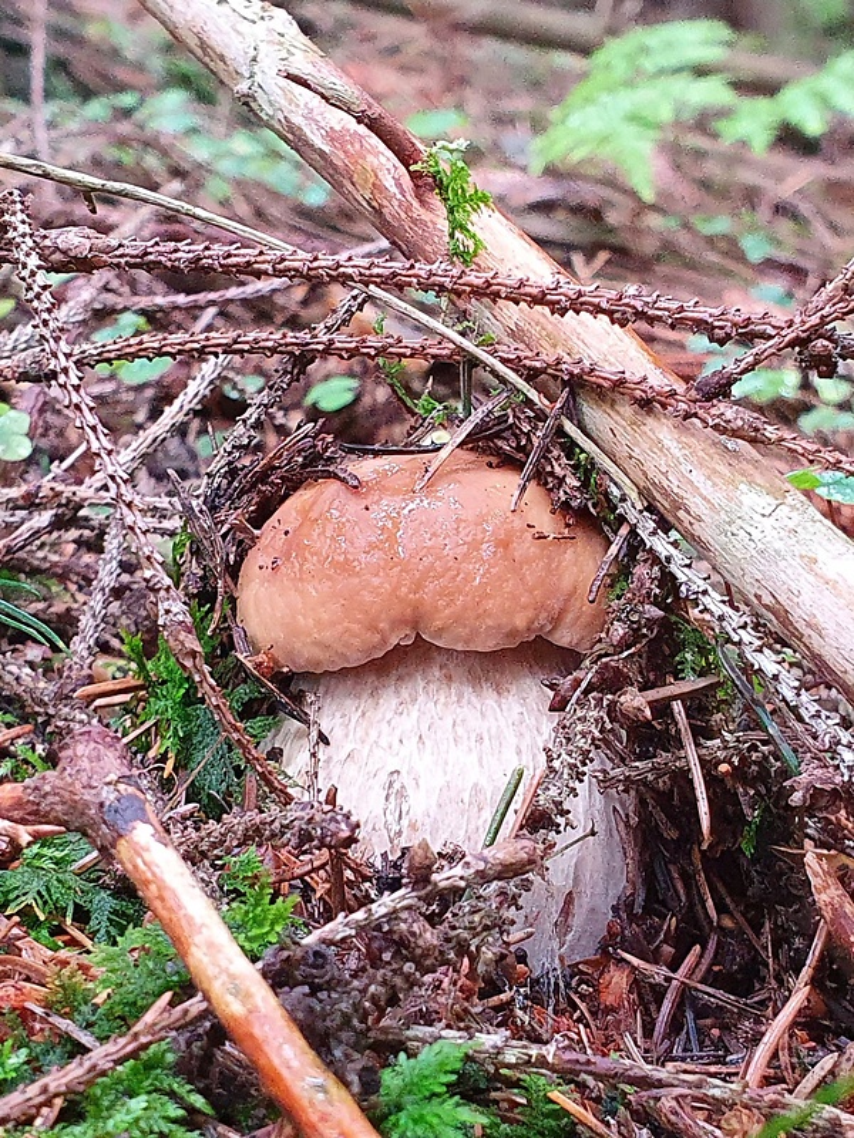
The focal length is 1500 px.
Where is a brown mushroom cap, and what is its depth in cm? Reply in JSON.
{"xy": [417, 568], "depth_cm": 28.6}
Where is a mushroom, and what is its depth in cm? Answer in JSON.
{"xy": [439, 660], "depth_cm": 30.9}
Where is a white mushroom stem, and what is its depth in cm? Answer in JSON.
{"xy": [461, 771], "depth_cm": 30.0}
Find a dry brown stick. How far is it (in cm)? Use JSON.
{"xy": [786, 1012], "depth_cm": 26.1}
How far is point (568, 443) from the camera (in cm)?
30.2
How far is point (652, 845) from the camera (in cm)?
30.8
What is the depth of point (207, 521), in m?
0.317
